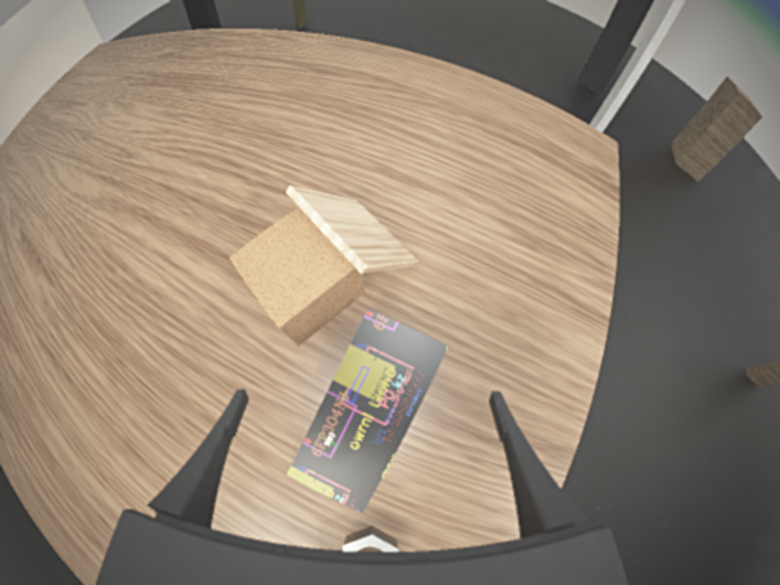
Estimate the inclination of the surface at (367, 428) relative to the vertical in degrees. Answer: 80 degrees
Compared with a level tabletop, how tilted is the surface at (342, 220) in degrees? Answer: 50 degrees
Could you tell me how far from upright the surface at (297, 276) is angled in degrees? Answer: 90 degrees
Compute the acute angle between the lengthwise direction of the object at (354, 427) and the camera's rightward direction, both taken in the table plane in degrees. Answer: 64 degrees
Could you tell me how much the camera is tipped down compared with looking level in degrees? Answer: 69 degrees
